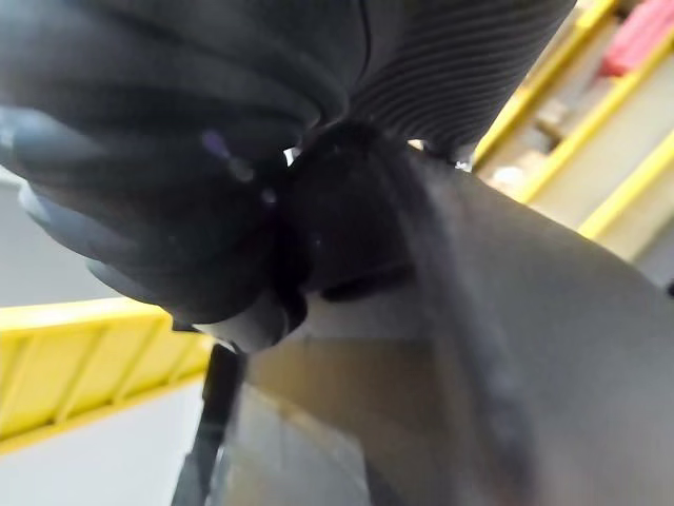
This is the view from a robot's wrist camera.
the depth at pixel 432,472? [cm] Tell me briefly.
By my estimate, pixel 432,472 is 6.7cm from the camera.
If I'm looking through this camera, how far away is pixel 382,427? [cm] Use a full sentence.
Relative to the camera, pixel 382,427 sits at a depth of 7.7cm.
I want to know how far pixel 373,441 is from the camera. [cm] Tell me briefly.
Pixel 373,441 lies at roughly 7.9cm from the camera.
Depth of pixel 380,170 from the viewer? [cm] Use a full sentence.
From where the picture was taken, pixel 380,170 is about 7.9cm away.
